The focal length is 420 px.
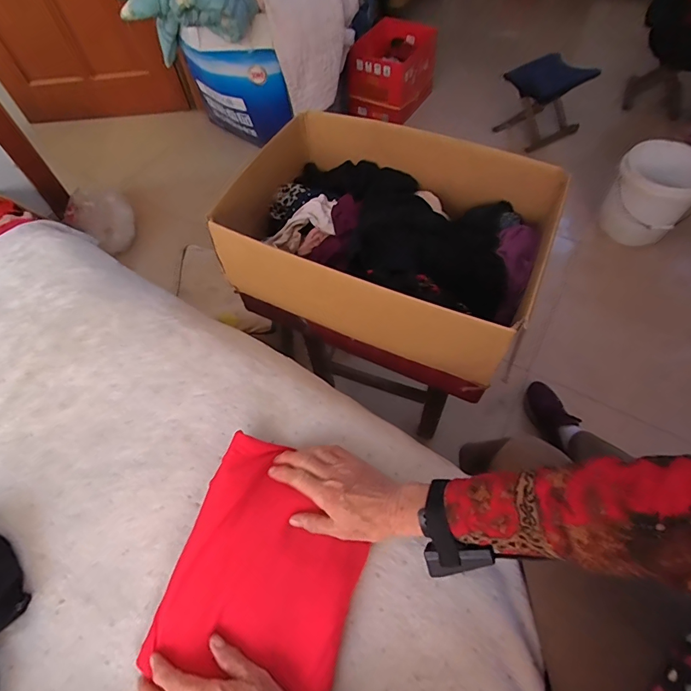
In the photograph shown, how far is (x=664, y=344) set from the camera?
139.9 centimetres

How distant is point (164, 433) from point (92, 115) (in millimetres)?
1937

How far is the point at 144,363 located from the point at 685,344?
1.592m

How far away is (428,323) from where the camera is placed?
1.795 feet

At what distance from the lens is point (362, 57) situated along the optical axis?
158.5 centimetres

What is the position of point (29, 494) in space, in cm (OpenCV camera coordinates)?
(-37.6, 17.7, 50.5)

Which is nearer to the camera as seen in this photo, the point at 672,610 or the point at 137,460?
the point at 672,610

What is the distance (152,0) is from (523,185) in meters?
1.363

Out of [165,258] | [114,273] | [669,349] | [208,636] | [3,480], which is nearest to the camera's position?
[208,636]

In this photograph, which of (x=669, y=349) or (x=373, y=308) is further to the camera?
(x=669, y=349)

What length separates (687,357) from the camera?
1.374 m

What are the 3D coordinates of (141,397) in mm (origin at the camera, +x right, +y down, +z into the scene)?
(-274, 69, 565)

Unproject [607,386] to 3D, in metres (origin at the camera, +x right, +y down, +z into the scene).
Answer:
(0.917, 0.141, 1.490)

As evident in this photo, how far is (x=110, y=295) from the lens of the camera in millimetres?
659

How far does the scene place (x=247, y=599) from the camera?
17.59 inches

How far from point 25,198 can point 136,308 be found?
3.609 ft

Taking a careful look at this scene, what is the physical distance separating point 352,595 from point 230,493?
17.2 cm

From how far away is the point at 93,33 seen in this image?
156.4cm

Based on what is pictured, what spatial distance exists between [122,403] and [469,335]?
0.464 metres

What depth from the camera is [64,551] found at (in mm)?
476

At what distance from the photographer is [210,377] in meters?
0.582

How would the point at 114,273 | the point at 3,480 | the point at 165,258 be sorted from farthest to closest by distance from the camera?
the point at 165,258 → the point at 114,273 → the point at 3,480

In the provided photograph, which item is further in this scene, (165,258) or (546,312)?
(546,312)
